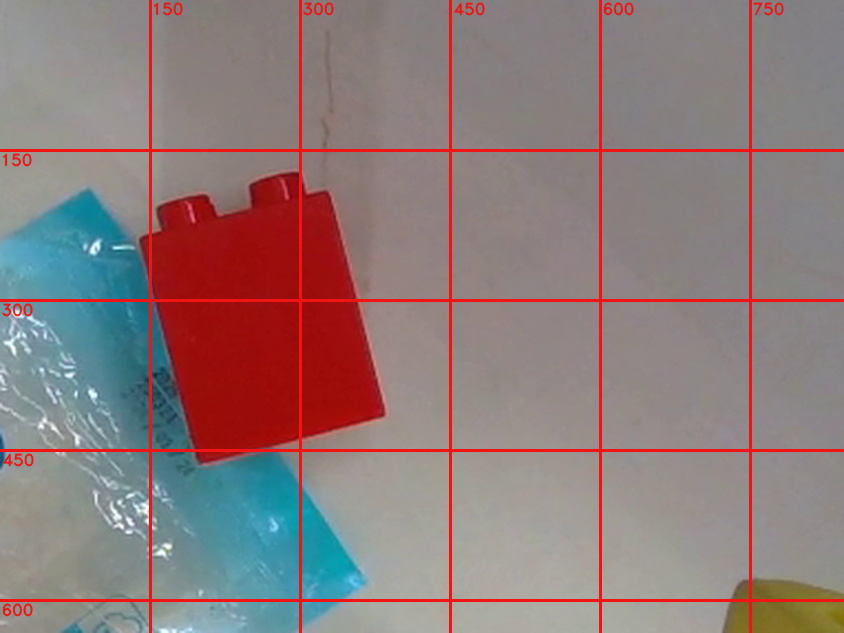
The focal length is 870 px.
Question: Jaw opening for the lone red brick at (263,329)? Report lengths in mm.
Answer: 33

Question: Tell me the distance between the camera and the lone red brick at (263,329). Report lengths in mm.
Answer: 145

